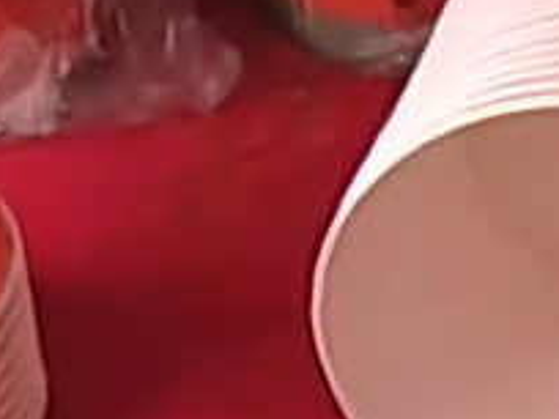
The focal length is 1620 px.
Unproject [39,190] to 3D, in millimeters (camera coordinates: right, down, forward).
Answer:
(-110, -9, 736)

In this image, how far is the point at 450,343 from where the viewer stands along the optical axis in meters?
0.584

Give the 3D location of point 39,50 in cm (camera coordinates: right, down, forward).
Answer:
(-11.1, -7.3, 74.1)

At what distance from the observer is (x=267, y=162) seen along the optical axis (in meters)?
0.742

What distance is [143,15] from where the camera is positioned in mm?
748

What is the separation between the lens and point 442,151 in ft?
1.960

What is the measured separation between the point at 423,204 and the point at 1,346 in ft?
0.533

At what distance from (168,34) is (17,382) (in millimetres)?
253

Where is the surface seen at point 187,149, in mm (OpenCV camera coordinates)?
(-43, -28, 758)

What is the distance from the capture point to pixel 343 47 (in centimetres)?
80.4

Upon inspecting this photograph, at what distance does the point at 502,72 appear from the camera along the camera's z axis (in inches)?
18.20

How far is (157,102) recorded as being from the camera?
76.7 cm

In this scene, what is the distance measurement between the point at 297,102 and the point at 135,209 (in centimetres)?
10.4

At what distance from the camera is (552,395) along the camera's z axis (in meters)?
0.577

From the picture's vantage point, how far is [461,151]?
1.956 feet
